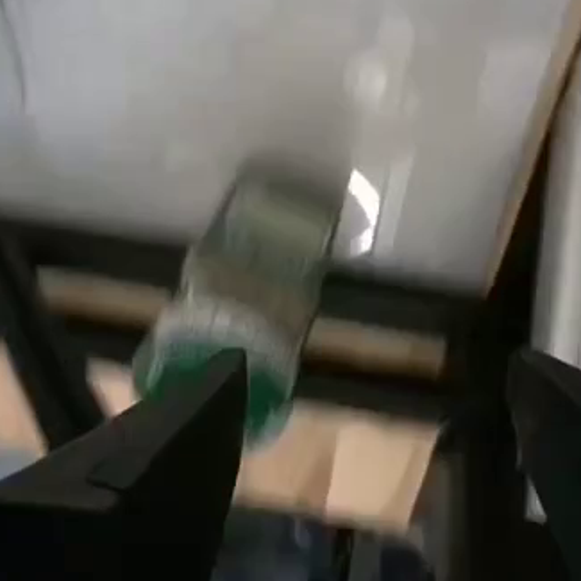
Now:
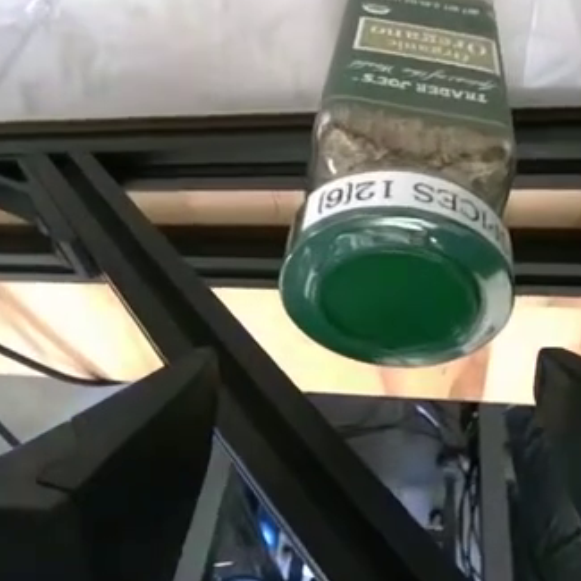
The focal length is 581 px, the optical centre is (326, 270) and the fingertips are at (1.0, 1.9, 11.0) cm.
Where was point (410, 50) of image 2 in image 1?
[264, 232]
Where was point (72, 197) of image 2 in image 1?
out of view
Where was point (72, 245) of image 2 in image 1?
out of view
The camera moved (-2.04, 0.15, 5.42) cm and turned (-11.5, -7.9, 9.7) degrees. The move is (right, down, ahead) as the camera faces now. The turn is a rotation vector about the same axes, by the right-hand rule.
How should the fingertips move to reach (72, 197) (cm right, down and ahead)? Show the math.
Same point in image 1: out of view, so can't triangulate
Estimated depth ≈ 18.8 cm
Right of the camera = (x − centre x) × depth / focal length = (72 − 326) × 18.8 / 581 = -8.2 cm
Down from the camera = (y − centre y) × depth / focal length = (197 − 270) × 18.8 / 581 = -2.4 cm
From the fingertips = (right, down, depth) − fingertips = (-8.2, -2.4, 18.8) − (1.0, 1.9, 11.0) = (-9.2, -4.3, 7.8) cm
Would the fingertips close on that exact spot? no
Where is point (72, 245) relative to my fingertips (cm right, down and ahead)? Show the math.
Same point in image 1: out of view, so can't triangulate
Estimated depth ≈ 17.9 cm
Right of the camera = (x − centre x) × depth / focal length = (72 − 326) × 17.9 / 581 = -7.8 cm
Down from the camera = (y − centre y) × depth / focal length = (245 − 270) × 17.9 / 581 = -0.8 cm
From the fingertips = (right, down, depth) − fingertips = (-7.8, -0.8, 17.9) − (1.0, 1.9, 11.0) = (-8.8, -2.7, 6.9) cm
Would the fingertips close on that exact spot? no
